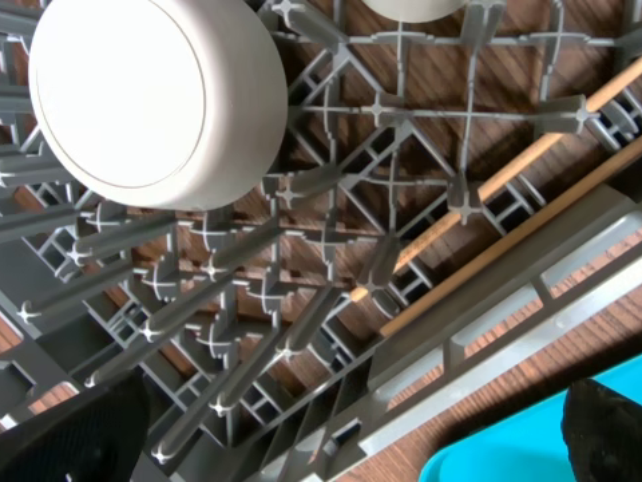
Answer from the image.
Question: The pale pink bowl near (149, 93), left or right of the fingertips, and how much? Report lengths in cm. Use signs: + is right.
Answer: -8.7

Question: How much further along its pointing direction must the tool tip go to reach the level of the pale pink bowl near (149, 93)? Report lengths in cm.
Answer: 11.7

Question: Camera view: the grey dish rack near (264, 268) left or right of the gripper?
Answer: left

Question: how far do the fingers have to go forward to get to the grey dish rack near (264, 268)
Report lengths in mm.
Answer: 183

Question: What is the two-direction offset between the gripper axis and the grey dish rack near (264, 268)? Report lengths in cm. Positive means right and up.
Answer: -6.3, -7.2

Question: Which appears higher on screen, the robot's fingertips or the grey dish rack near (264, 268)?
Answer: the grey dish rack near (264, 268)

